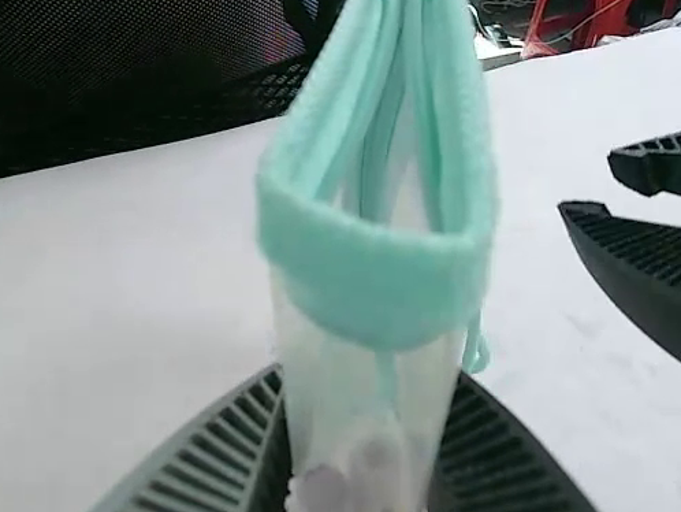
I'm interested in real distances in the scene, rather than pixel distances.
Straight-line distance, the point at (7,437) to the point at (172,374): 74 millimeters.
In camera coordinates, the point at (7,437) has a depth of 276 millimeters.
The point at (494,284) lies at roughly 305 millimeters from the camera.
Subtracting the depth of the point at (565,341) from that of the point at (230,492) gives -192 millimeters.
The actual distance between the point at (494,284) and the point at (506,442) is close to 214 millimeters.
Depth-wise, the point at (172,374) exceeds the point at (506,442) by 191 millimeters.
